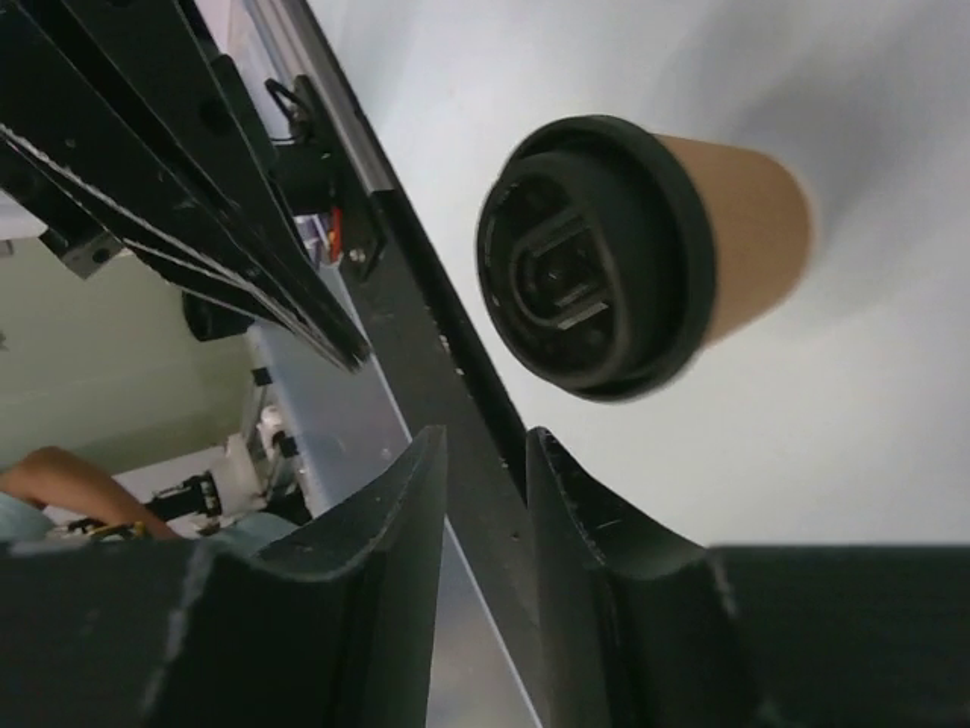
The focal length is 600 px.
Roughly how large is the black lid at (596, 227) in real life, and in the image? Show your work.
Physical size ~ 8.6 cm
Edges: (596, 117), (596, 399)
Apparent size = 399 - 117 = 282 px
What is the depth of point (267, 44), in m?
0.611
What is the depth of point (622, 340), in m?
0.169
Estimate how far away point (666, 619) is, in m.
0.044
